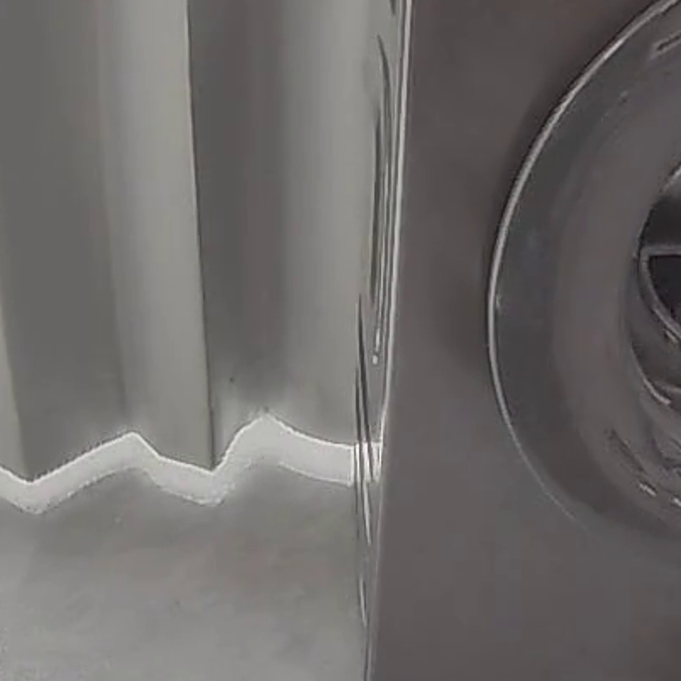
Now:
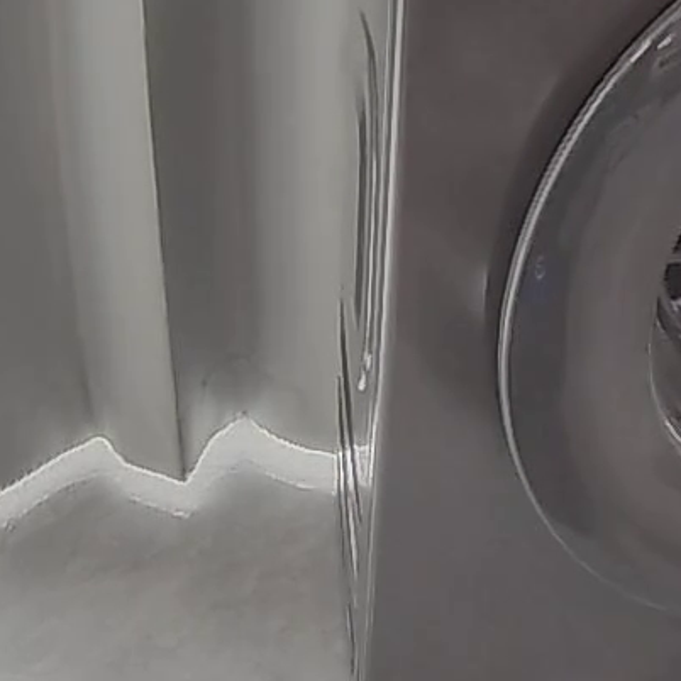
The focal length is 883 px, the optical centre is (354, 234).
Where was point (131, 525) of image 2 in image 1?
[161, 510]
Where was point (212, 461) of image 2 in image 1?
[238, 454]
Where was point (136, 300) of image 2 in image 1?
[173, 297]
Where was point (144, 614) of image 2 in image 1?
[174, 582]
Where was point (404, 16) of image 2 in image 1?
[410, 35]
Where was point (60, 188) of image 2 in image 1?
[106, 194]
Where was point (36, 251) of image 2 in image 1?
[83, 250]
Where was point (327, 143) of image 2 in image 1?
[349, 155]
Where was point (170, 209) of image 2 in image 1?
[206, 213]
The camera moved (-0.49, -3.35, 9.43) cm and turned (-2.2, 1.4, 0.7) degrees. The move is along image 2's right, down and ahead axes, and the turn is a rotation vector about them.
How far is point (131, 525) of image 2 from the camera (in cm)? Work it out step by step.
Same point in image 1: (161, 510)
Lens distortion: too large to triangulate
Estimated depth ≈ 95.4 cm
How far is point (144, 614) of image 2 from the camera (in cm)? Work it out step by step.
Same point in image 1: (174, 582)
Lens distortion: too large to triangulate
Estimated depth ≈ 83.3 cm
